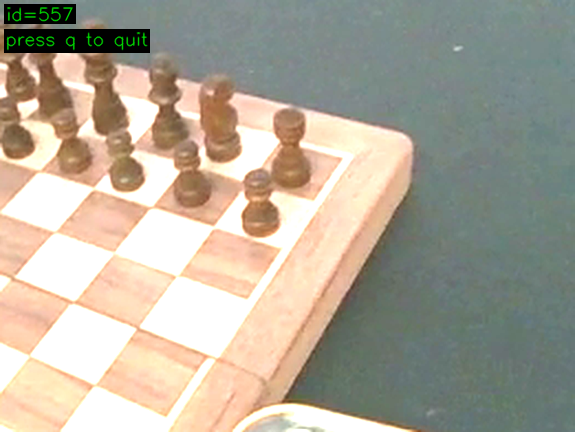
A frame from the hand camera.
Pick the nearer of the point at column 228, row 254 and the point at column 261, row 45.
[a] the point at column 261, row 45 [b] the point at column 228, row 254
b
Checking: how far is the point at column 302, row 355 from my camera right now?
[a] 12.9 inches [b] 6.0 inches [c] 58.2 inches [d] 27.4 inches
a
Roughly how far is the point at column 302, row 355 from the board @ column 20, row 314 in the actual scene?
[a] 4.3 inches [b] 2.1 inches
a
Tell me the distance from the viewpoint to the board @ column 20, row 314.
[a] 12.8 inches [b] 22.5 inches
a
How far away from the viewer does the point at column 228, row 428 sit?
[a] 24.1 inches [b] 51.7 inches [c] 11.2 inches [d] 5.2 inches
c
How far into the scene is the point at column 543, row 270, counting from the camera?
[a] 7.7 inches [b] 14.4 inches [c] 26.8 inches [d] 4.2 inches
b
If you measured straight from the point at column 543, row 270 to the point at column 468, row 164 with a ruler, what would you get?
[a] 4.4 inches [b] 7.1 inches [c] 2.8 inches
c
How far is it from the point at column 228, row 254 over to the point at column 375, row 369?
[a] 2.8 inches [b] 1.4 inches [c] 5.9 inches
a
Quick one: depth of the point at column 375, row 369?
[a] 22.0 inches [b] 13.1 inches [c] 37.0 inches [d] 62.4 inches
b
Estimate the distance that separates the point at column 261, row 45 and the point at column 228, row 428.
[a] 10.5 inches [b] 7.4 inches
a
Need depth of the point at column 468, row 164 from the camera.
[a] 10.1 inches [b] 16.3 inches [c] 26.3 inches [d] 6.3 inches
b
